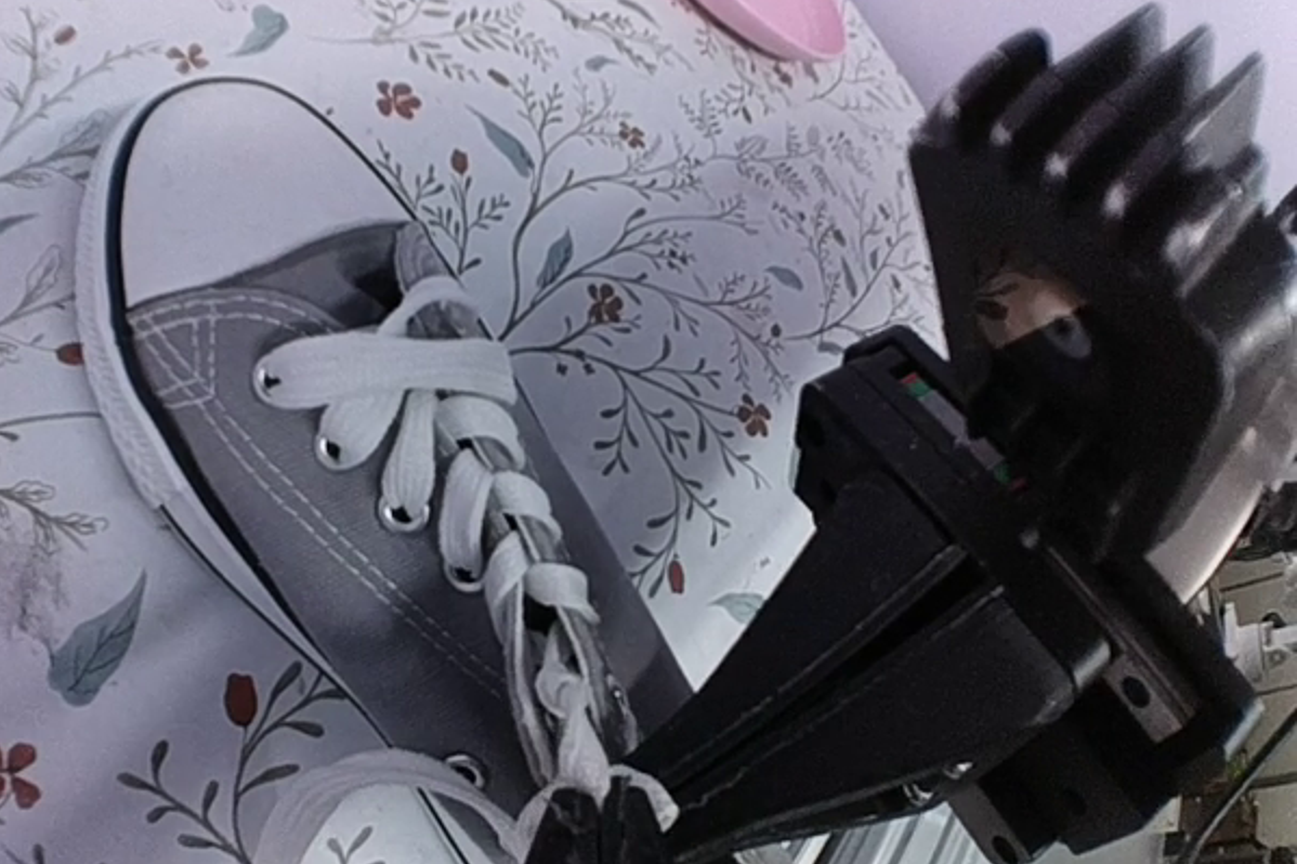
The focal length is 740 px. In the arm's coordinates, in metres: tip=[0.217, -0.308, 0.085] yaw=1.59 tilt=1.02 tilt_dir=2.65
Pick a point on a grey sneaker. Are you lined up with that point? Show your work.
Grey sneaker: at (226, 256)
Where the gripper would land, going straight down: (457, 793)
Error right in the picture ≈ -0.058 m
Error up in the picture ≈ 0.090 m
Picture right, in the arm's axes = (cos(yaw), sin(yaw)) = (cos(1.59), sin(1.59)) = (-0.019, 1.000)
Picture up, in the arm's axes = (-sin(yaw), cos(yaw)) = (-1.000, -0.019)
Move = error right × picture right + error up × picture up = -0.058 × (-0.019, 1.000) + 0.090 × (-1.000, -0.019) = (-0.089, -0.060) m
Goal = tip + move = (0.217, -0.308) + (-0.089, -0.060) = (0.128, -0.368) m
Length of the move = √((-0.089)² + (-0.060)²) = 0.107 m
Lined up (within 0.02 m)? 0.107 ≥ 0.02, so no
